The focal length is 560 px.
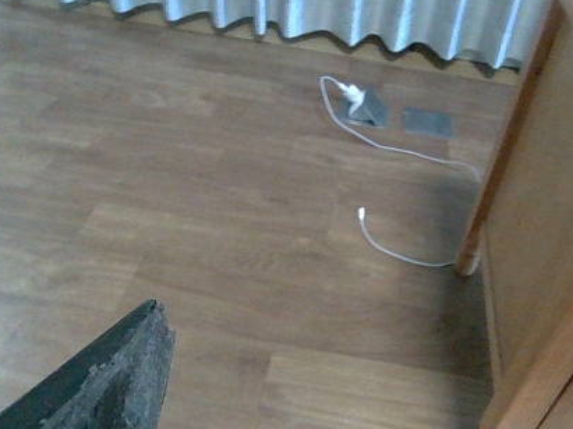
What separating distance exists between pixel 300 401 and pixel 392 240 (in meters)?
0.376

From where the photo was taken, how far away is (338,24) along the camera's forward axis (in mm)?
1639

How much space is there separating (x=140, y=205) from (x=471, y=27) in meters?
1.119

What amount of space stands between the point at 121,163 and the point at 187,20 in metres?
0.752

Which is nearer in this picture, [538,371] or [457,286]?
[538,371]

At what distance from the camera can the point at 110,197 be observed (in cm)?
105.6

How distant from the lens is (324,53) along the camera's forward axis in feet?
5.350

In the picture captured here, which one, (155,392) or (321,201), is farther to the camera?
(321,201)

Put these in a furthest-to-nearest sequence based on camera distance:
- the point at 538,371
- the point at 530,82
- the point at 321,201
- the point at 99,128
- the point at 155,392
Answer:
the point at 99,128 > the point at 321,201 > the point at 530,82 > the point at 538,371 > the point at 155,392

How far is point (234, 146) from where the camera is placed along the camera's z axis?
120.9 cm

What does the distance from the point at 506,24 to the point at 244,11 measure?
757 millimetres

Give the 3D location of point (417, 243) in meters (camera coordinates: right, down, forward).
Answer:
(0.242, 0.053, 1.010)

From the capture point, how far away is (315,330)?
0.842m

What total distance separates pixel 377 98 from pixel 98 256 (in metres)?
0.829

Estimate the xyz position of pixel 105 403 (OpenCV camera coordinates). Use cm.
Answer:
(-2.5, 2.6, 7.9)

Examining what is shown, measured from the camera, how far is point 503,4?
1.502 m

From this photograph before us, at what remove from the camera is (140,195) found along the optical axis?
3.493 feet

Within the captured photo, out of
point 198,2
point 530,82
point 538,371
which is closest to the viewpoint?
point 538,371

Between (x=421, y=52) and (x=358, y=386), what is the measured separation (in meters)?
1.222

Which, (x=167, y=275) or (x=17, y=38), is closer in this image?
(x=167, y=275)

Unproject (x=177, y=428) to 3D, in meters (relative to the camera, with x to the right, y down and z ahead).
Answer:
(-0.135, 0.269, 0.710)

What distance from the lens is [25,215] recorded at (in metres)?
1.008

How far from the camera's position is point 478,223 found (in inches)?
34.31
